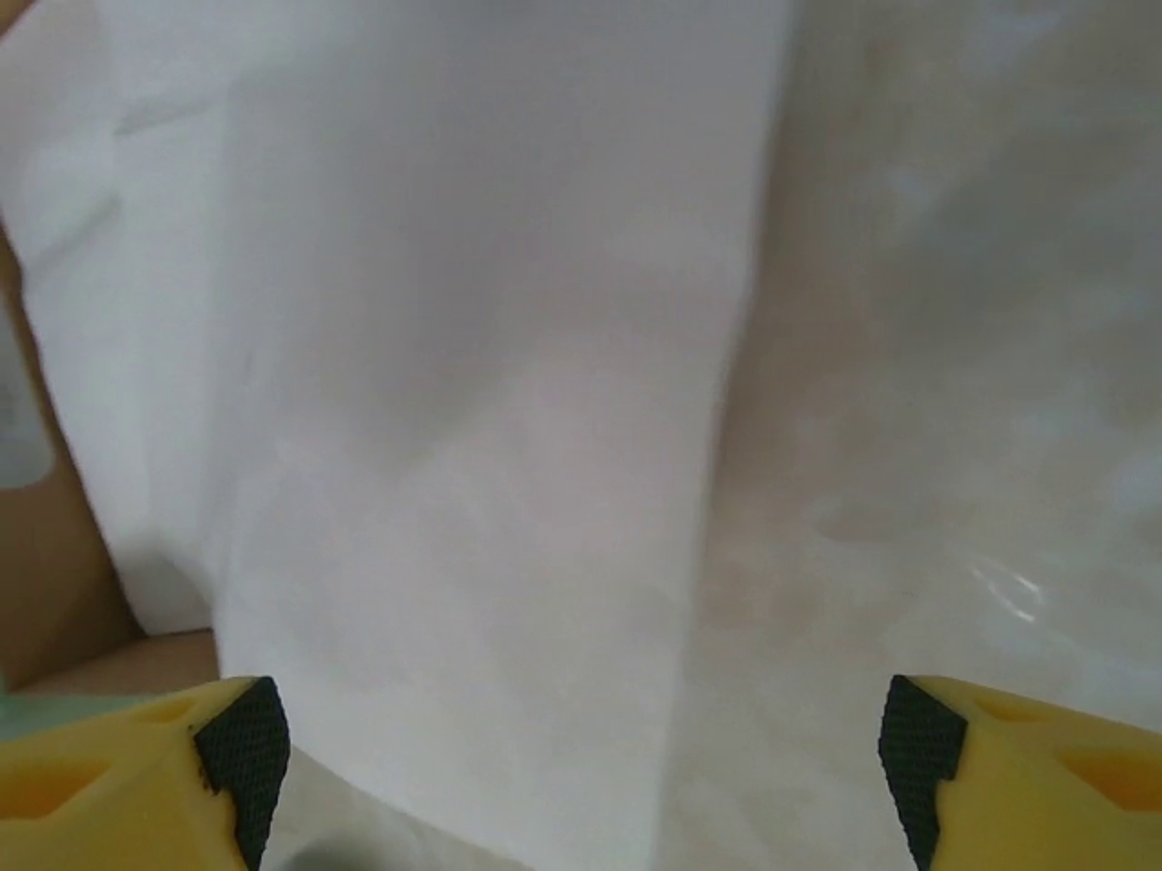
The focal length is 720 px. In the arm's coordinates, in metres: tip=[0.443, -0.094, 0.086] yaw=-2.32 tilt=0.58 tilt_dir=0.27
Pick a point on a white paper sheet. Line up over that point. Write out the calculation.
White paper sheet: pixel (454, 454)
Going straight down, the gripper lands at: (748, 557)
Error right in the image ~ -0.070 m
Error up in the image ~ 0.020 m
Image right, in the arm's axes = (cos(yaw), sin(yaw)) = (cos(-2.32), sin(-2.32)) = (-0.681, -0.732)
Image up, in the arm's axes = (-sin(yaw), cos(yaw)) = (0.732, -0.681)
Move = error right * image right + error up * image up = -0.070 * (-0.681, -0.732) + 0.020 * (0.732, -0.681) = (0.062, 0.038) m
Target = tip + move = (0.443, -0.094) + (0.062, 0.038) = (0.505, -0.056) m
Length of the move = sqrt(0.062**2 + 0.038**2) = 0.073 m
Already lined up (within 0.02 m)? 0.073 >= 0.02, so no
